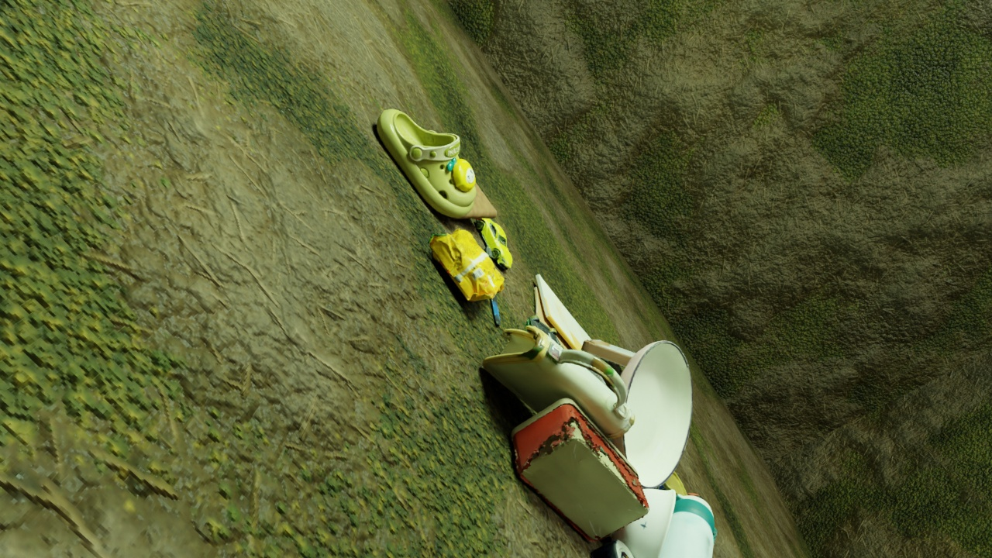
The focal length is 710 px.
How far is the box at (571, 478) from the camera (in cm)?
79.4
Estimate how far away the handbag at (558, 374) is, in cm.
81.0
